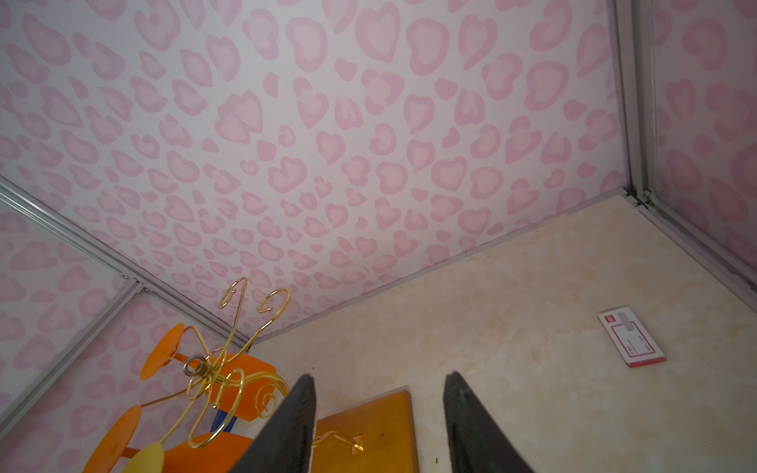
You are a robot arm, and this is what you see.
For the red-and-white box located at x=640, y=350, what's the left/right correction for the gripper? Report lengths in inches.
right 13.4
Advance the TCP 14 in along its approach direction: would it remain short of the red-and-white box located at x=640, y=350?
no
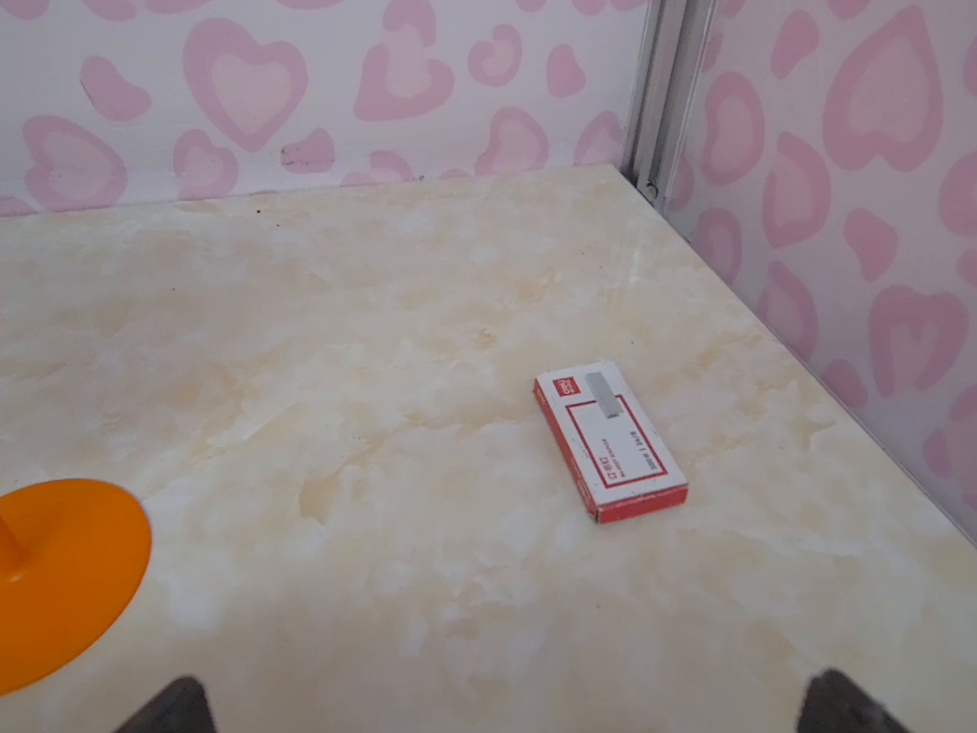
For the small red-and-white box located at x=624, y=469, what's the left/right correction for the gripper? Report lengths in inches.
right 1.8
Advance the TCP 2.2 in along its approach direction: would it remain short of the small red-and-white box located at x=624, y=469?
yes
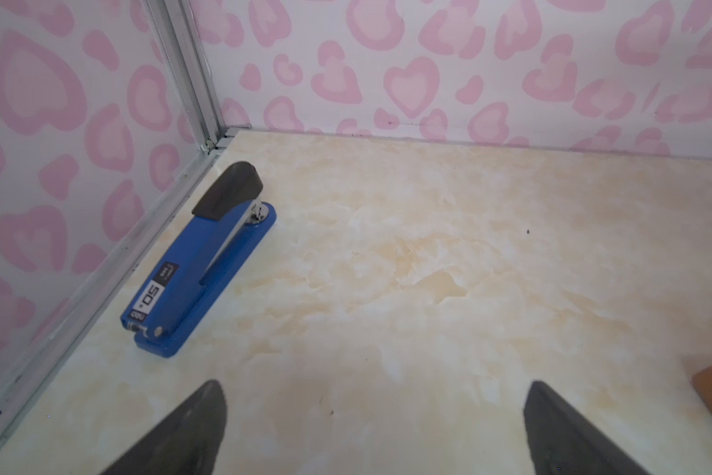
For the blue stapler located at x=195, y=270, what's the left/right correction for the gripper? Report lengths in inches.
left 5.2
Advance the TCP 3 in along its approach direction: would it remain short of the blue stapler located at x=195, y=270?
yes
